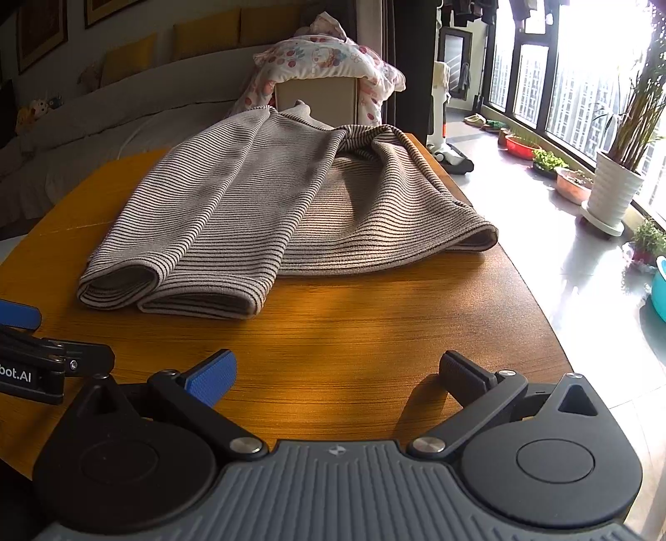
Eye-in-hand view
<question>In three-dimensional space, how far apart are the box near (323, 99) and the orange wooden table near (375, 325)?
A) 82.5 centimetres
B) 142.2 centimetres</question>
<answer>A) 82.5 centimetres</answer>
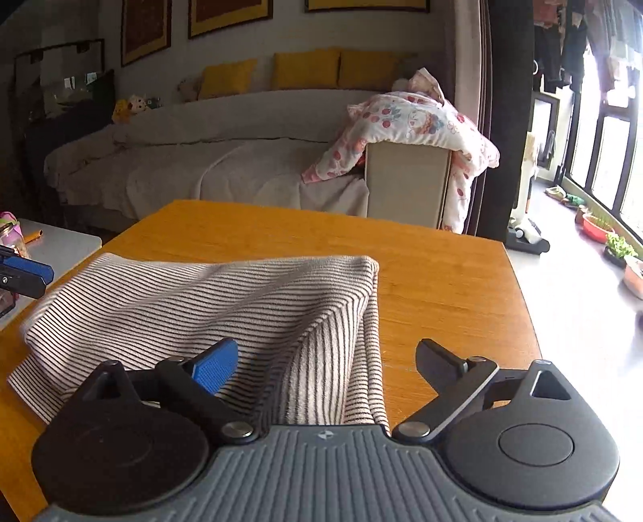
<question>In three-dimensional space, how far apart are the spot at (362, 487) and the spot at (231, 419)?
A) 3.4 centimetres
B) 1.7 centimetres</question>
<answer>A) 3.4 centimetres</answer>
